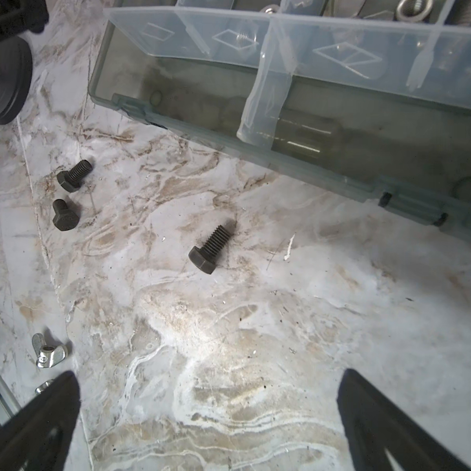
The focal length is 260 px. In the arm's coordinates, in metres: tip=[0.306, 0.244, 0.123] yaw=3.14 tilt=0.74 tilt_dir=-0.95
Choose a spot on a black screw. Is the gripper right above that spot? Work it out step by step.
Black screw: pixel (203, 256)
Spot straight below the gripper: (279, 327)
Offset right in the image ≈ -0.050 m
Offset up in the image ≈ 0.047 m
Image right, in the arm's axes = (cos(yaw), sin(yaw)) = (cos(3.14), sin(3.14)) = (-1.000, 0.002)
Image up, in the arm's axes = (-sin(yaw), cos(yaw)) = (-0.002, -1.000)
Move = offset right * image right + offset up * image up = -0.050 * (-1.000, 0.002) + 0.047 * (-0.002, -1.000) = (0.050, -0.047) m
Target = tip + move = (0.306, 0.244) + (0.050, -0.047) = (0.356, 0.197) m
Length of the move = sqrt(0.050^2 + (-0.047)^2) = 0.069 m
Lined up (within 0.02 m)? 0.069 >= 0.02, so no
